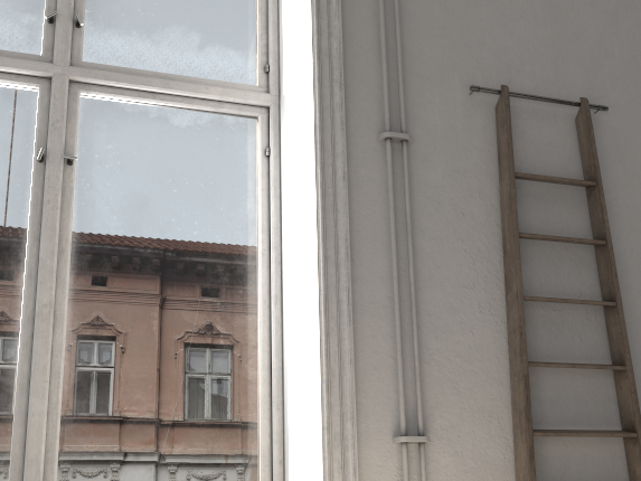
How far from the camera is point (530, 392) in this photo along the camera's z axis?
3.69 metres

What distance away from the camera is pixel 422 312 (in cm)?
365

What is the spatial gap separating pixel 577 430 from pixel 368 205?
115 centimetres

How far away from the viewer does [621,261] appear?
4.01 meters

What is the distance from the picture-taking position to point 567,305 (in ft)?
12.7

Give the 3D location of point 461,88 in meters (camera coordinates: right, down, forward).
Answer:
(0.58, -0.62, 4.04)

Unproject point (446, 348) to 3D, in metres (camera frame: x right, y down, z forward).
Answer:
(0.47, 0.40, 3.63)

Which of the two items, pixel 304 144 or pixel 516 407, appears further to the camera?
pixel 304 144

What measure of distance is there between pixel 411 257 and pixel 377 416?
60cm

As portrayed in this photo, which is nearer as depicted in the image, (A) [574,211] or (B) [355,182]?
(B) [355,182]

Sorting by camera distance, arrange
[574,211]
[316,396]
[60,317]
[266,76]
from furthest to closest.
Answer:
[266,76], [574,211], [60,317], [316,396]

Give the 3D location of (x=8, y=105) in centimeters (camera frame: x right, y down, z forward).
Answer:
(-121, -52, 396)

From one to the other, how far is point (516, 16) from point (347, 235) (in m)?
1.38

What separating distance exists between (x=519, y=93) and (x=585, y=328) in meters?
1.00

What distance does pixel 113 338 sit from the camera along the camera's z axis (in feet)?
12.4

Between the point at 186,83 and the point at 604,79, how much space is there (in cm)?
181

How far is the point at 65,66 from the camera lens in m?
4.03

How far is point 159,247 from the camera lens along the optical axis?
3.96m

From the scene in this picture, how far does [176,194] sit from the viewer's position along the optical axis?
4053 mm

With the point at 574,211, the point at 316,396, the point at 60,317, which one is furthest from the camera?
the point at 574,211

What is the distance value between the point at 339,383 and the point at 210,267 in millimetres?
833

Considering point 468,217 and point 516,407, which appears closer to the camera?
point 516,407

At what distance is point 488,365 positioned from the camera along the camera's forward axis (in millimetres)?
3666
